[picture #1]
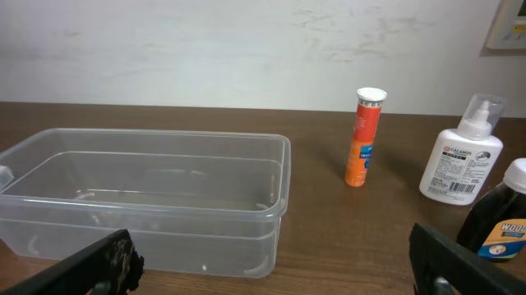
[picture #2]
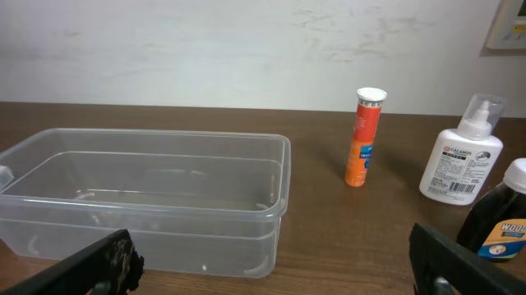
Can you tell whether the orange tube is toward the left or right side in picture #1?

right

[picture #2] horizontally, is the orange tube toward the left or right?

right

